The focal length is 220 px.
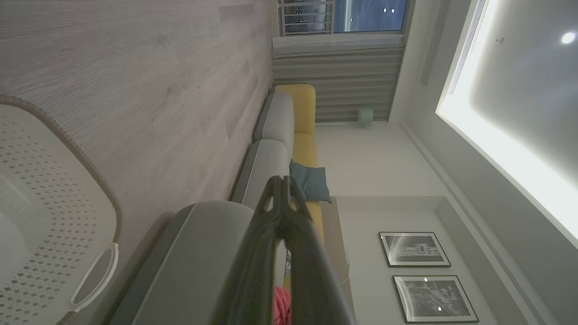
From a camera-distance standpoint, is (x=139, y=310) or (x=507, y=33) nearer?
(x=139, y=310)

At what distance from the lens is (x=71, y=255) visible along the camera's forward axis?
0.367 meters

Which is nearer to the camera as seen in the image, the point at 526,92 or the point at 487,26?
the point at 526,92

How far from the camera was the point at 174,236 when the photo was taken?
0.643 m

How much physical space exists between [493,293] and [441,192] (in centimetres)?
106.2

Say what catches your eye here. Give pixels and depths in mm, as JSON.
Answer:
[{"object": "teal cushion", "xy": [312, 181], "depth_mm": 2170}]

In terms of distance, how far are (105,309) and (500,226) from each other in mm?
3092

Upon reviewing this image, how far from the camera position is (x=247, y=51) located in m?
1.952

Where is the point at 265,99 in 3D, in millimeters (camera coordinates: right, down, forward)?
(-280, -734, 2906)

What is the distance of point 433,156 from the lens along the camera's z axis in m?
3.085

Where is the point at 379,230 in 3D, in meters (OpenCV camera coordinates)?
(1.064, 0.871, 2.525)

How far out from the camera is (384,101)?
3.807m

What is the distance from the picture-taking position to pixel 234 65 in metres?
1.582

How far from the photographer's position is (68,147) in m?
0.321

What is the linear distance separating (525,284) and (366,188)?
1598mm

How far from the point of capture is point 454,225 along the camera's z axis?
2379 mm

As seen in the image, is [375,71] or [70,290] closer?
[70,290]

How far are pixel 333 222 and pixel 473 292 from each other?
1453 millimetres
